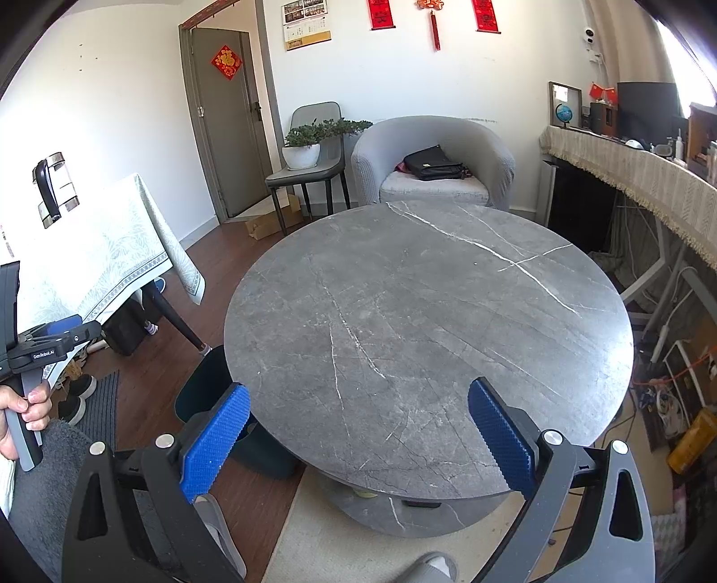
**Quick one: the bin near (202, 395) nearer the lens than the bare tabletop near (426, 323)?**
no

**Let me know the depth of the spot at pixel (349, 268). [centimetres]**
about 32.5 centimetres

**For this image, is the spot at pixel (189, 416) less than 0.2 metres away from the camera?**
no

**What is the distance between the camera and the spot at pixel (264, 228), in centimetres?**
about 178.1 centimetres

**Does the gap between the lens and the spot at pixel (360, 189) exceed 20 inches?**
yes

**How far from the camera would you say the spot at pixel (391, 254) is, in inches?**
about 13.4 inches

